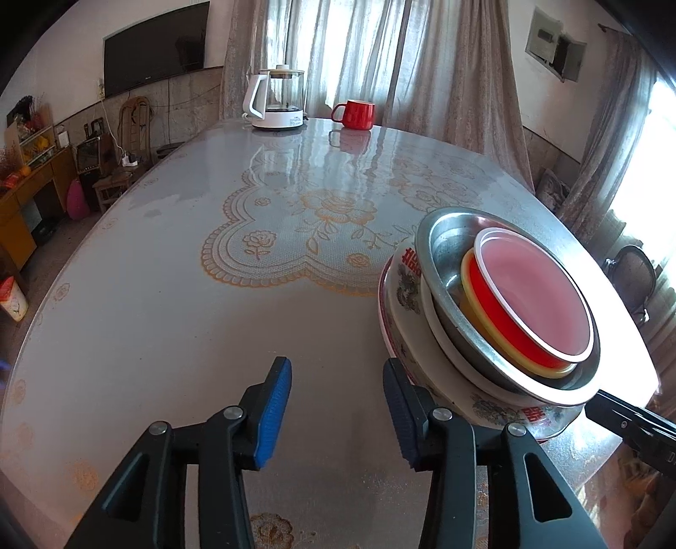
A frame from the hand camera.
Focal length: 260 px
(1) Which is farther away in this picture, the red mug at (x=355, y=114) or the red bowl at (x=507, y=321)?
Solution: the red mug
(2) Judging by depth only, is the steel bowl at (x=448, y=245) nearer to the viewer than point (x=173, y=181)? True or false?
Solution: true
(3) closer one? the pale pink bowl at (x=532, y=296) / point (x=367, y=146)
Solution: I'd say the pale pink bowl at (x=532, y=296).
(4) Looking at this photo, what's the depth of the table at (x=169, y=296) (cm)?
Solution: It's about 18.0cm away.
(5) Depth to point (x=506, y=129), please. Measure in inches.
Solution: Estimated at 52.9in.
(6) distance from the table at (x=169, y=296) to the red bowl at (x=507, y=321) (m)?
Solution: I'd say 0.234m.
